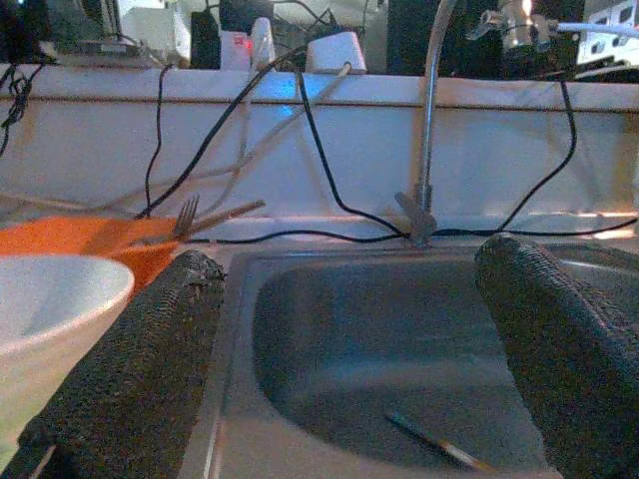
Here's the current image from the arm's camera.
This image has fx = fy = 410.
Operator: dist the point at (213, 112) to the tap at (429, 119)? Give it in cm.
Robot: 28.1 centimetres
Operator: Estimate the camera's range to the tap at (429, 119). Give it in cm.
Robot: 52.6 centimetres
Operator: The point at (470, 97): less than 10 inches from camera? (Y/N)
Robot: N
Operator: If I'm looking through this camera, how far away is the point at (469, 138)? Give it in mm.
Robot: 587 millimetres
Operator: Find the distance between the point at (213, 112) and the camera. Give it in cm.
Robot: 51.7 centimetres
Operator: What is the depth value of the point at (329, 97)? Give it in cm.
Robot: 52.7 centimetres
